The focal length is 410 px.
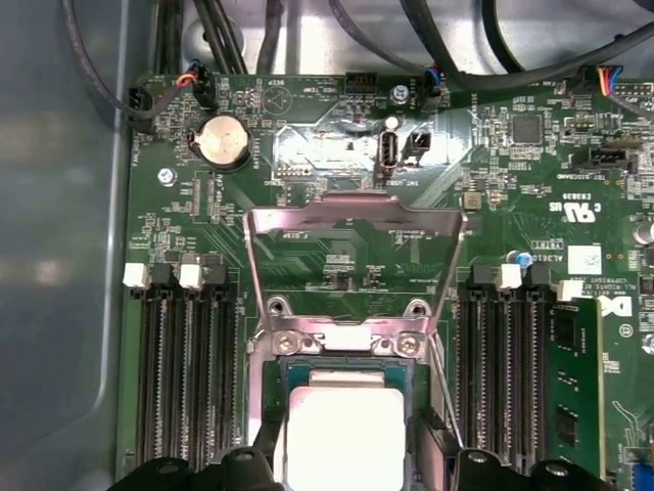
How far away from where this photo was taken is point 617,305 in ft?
0.520

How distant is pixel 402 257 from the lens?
161 millimetres

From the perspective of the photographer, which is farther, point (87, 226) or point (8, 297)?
point (87, 226)

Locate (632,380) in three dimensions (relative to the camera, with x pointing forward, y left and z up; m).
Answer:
(0.156, -0.119, -0.051)

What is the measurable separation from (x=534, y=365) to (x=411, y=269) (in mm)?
59

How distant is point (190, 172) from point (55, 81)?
0.054 metres

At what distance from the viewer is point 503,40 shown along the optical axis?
6.70 inches

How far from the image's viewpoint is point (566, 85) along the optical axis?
165 millimetres

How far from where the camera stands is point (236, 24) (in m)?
0.187

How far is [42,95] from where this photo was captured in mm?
119

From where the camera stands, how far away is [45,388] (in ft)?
0.406

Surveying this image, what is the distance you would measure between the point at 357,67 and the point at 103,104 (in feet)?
0.347

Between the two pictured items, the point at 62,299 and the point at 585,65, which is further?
the point at 585,65

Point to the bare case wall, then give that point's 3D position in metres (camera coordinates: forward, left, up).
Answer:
(51,256), at (0.125, 0.086, -0.002)

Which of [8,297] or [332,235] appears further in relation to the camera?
[332,235]

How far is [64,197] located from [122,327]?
0.056 meters

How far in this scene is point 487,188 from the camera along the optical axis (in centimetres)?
16.3

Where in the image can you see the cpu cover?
(353, 217)

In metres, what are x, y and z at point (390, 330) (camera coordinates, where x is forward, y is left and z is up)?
(0.153, -0.024, -0.030)
